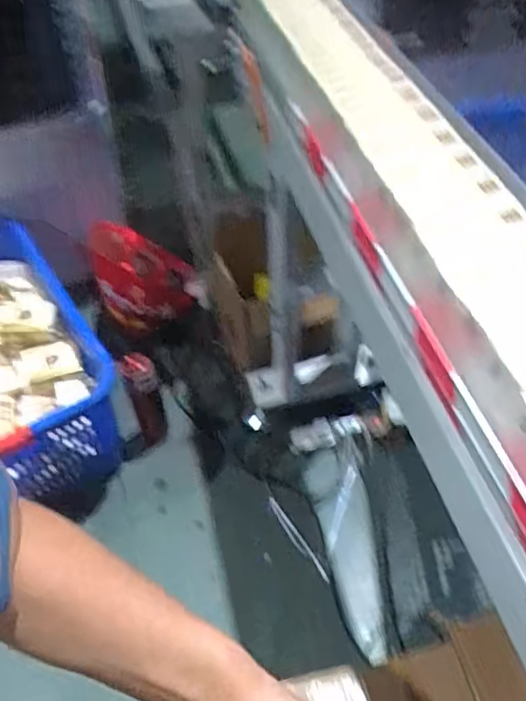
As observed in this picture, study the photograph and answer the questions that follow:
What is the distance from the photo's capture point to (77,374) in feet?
4.389

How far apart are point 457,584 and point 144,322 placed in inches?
39.90

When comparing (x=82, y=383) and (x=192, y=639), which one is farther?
(x=82, y=383)

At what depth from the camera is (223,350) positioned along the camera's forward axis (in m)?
1.680

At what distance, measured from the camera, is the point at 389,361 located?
1.407 metres

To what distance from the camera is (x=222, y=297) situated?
1569 millimetres

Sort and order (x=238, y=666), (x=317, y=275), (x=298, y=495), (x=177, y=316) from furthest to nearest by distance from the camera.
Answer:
(x=177, y=316)
(x=298, y=495)
(x=317, y=275)
(x=238, y=666)

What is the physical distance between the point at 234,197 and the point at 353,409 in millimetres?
584

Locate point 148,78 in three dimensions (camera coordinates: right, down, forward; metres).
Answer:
(-0.254, -0.601, 1.298)

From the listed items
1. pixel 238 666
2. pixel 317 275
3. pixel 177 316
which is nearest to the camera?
pixel 238 666

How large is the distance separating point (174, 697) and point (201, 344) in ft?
4.467

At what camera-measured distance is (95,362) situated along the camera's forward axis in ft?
4.383

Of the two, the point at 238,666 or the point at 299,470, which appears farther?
the point at 299,470

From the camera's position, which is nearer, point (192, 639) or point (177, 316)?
point (192, 639)

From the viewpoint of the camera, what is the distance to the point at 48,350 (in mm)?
1335

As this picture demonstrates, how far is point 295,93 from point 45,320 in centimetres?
74.2

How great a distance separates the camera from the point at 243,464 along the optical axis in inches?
58.82

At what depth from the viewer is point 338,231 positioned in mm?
1207

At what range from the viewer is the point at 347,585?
1.305 meters

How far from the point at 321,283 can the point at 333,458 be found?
0.440 m

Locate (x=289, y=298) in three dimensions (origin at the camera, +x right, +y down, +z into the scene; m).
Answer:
(0.061, -0.119, 1.338)

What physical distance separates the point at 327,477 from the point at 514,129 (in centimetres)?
86.3

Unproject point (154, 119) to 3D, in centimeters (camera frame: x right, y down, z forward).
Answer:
(-25.5, -54.4, 138.1)
